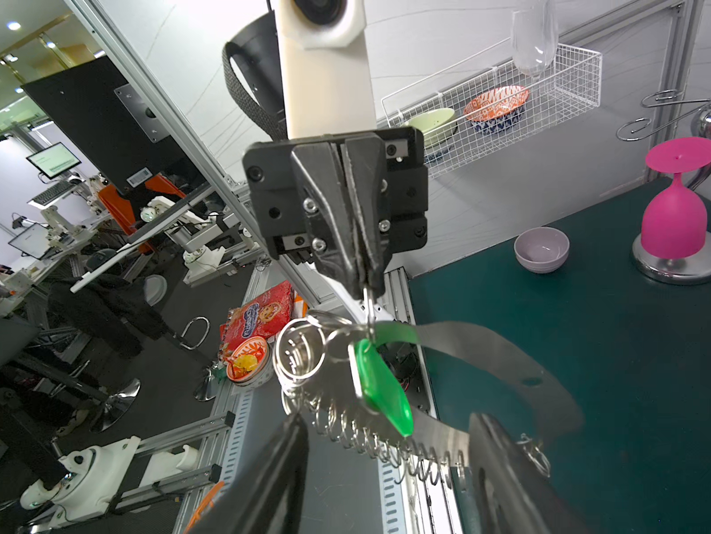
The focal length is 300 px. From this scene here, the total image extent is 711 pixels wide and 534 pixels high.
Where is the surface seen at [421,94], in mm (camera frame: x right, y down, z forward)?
(149, -357, 642)

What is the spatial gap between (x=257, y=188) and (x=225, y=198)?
65.0cm

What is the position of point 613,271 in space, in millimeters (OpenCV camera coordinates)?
(580, 10, 618)

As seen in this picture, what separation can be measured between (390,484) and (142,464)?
68.6 cm

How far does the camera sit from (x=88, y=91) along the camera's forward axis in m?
0.668

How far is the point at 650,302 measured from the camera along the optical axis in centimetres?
54.4

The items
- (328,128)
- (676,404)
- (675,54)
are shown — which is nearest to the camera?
(328,128)

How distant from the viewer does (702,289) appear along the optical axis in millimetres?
516

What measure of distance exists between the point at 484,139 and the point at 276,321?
2.381 ft

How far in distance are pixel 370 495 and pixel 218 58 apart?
81.8 centimetres

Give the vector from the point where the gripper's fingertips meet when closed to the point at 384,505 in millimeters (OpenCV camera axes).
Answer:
(43, 336, 430)

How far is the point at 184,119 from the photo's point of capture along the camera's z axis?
663mm

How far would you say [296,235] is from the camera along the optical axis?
0.177 m

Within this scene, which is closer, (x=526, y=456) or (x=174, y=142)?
(x=526, y=456)

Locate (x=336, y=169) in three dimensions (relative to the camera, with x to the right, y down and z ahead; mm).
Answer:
(-8, -43, 143)

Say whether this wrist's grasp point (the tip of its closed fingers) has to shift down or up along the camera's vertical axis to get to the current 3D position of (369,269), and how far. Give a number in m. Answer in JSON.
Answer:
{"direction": "up", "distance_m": 0.048}

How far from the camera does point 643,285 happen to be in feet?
1.873

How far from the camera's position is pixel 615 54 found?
60.2 centimetres

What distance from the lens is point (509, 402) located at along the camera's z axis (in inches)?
21.39

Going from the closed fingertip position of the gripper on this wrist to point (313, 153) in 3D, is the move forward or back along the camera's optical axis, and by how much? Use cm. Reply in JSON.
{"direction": "forward", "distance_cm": 5.2}

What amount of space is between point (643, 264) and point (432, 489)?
2.006 ft

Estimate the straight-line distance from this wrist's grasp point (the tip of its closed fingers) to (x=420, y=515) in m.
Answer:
0.526

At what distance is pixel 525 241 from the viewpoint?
0.751 meters

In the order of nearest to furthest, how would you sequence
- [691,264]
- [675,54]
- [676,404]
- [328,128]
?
[328,128] → [676,404] → [691,264] → [675,54]

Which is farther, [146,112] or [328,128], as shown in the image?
[146,112]

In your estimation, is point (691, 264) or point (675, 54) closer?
point (691, 264)

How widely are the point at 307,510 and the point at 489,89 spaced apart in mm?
881
